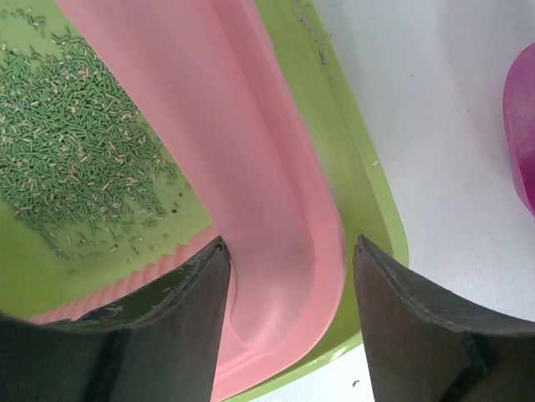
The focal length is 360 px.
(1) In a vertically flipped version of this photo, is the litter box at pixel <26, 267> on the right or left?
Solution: left
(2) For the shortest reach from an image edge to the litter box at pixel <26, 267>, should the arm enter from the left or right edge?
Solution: left
